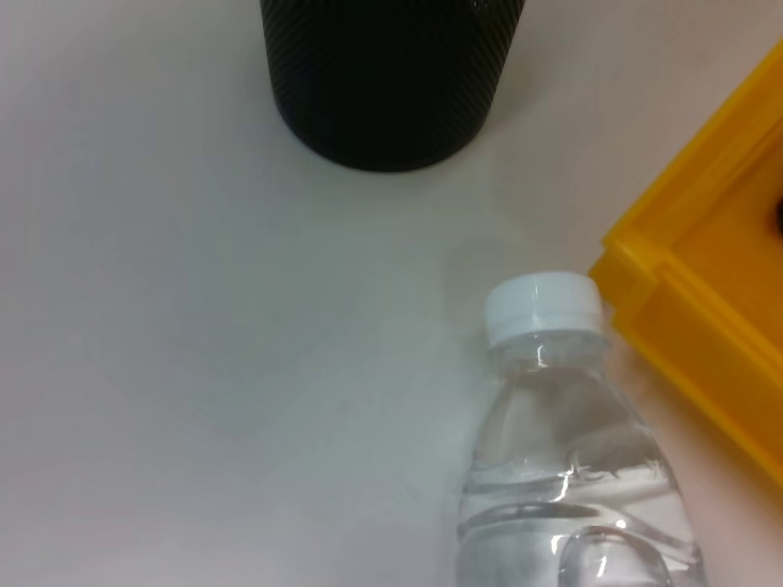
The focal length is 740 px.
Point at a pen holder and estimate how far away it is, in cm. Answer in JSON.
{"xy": [392, 84], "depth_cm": 21.0}
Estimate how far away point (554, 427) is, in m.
0.19
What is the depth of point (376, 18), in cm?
18.6
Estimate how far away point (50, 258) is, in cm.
23.0
